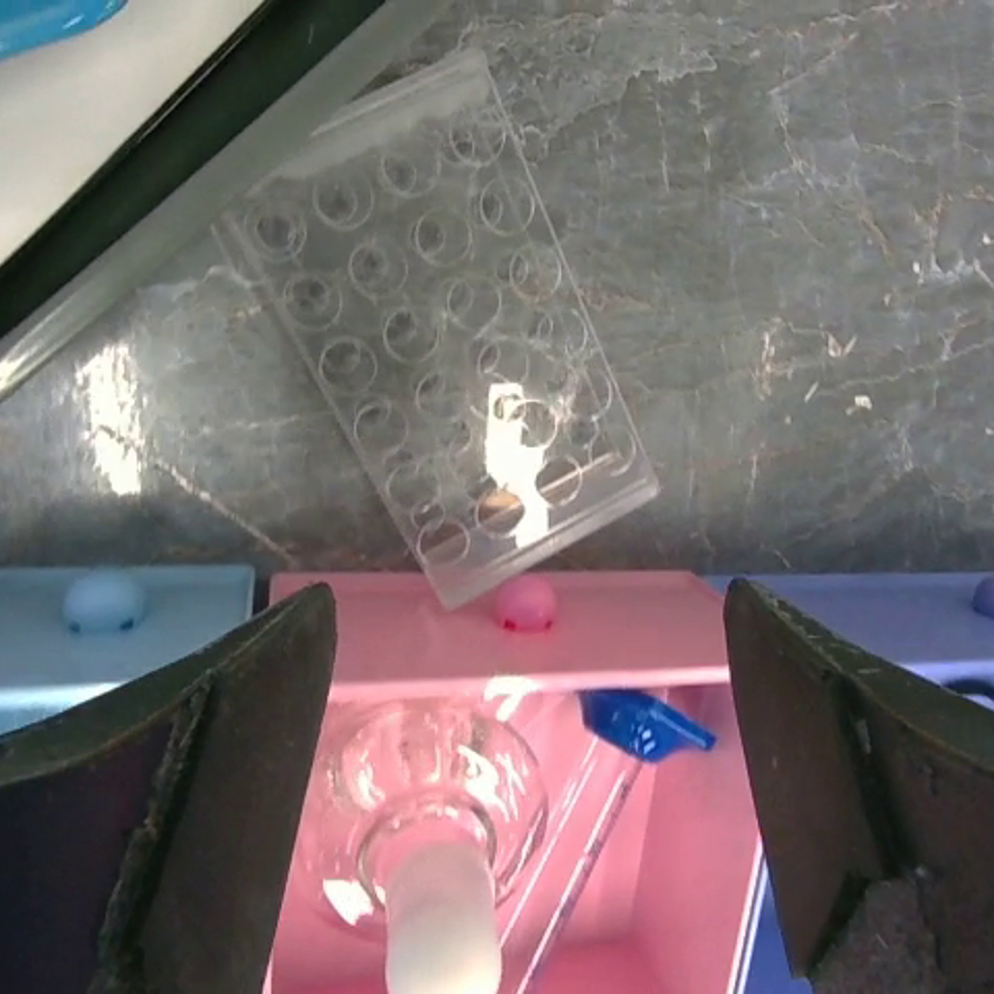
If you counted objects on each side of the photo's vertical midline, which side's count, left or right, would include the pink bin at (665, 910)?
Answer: right
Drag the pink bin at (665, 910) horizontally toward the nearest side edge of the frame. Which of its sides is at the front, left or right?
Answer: right
